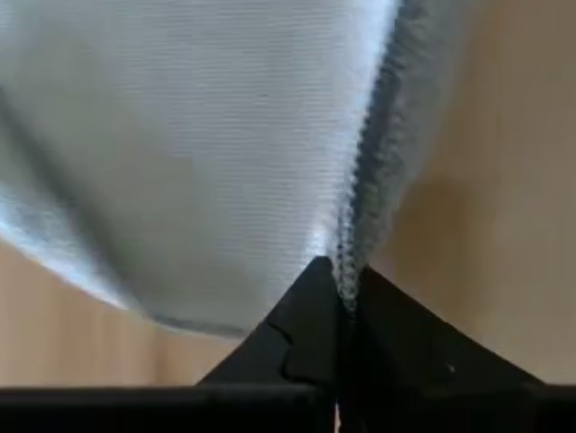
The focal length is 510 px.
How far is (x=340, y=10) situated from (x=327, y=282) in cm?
12.6

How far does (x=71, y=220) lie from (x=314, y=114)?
10.3 centimetres

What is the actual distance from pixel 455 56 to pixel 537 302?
0.088 meters

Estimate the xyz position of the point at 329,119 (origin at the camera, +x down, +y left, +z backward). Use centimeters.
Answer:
(-3.5, -1.5, -18.1)

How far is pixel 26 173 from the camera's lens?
20.6 cm

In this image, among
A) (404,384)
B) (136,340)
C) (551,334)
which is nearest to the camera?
(404,384)

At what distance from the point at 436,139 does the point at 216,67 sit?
85 millimetres

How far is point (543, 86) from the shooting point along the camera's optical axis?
169 millimetres

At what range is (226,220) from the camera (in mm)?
188

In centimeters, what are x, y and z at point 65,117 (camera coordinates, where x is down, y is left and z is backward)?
(-4.0, 9.0, -20.6)

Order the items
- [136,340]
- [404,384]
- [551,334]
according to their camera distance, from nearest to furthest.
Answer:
[404,384]
[551,334]
[136,340]

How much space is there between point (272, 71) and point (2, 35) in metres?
0.123

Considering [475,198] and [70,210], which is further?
[70,210]

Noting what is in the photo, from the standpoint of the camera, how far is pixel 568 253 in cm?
16.4

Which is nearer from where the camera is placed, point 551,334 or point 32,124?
point 551,334

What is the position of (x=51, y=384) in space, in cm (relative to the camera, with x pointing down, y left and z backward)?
(6.5, 9.2, -20.2)

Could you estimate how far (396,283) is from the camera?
175 mm

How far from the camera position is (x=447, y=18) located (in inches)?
6.90

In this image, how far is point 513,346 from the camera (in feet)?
0.543

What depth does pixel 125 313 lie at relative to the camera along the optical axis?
197 mm

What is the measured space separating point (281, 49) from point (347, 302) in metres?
0.126

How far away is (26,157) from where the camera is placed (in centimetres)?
20.8

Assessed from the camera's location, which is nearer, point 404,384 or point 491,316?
point 404,384
